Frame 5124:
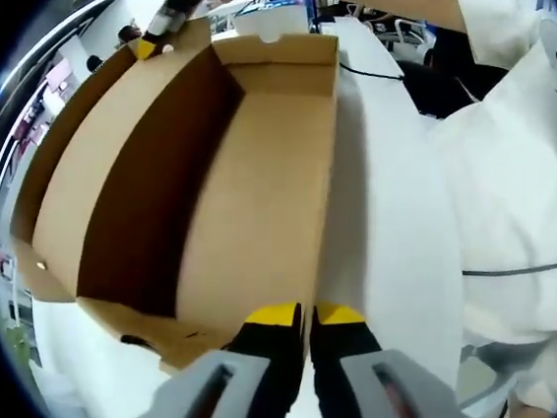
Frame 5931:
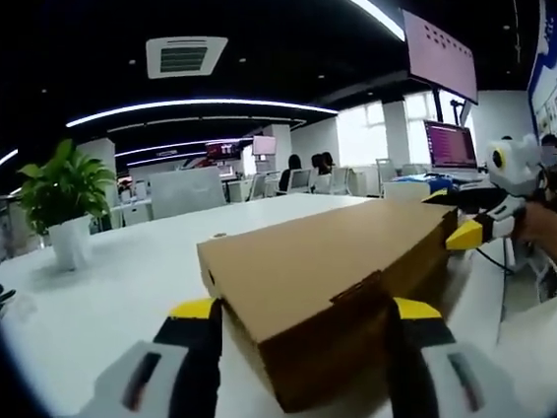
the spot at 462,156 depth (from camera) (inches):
26
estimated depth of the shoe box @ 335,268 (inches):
5
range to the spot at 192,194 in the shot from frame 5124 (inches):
8
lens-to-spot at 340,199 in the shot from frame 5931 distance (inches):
37
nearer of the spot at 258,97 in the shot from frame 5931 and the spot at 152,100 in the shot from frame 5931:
spot at 152,100 in the shot from frame 5931
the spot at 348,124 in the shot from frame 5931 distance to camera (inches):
202
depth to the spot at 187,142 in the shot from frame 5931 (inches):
217
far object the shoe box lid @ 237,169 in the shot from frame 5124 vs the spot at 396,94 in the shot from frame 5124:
spot at 396,94 in the shot from frame 5124
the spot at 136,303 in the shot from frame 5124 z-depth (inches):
5
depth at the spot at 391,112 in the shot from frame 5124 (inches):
8
